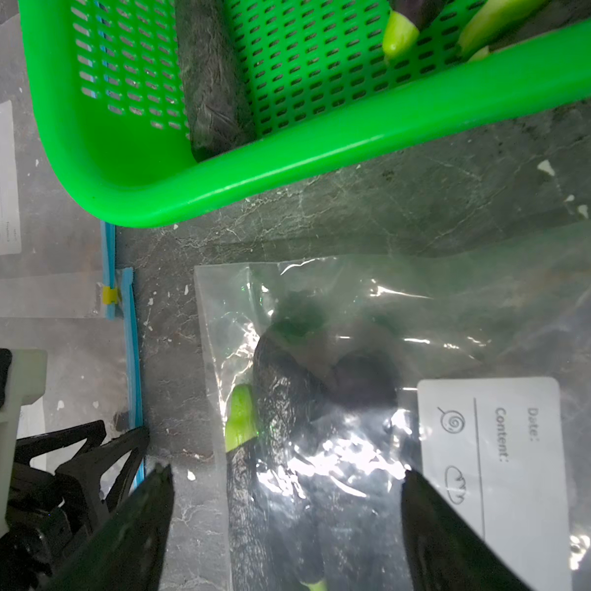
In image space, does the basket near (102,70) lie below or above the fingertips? Above
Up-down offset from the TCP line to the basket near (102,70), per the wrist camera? Up 10.8 cm
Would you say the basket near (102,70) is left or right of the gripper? Left
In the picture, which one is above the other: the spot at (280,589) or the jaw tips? The jaw tips
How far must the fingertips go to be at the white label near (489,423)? 9.5 cm
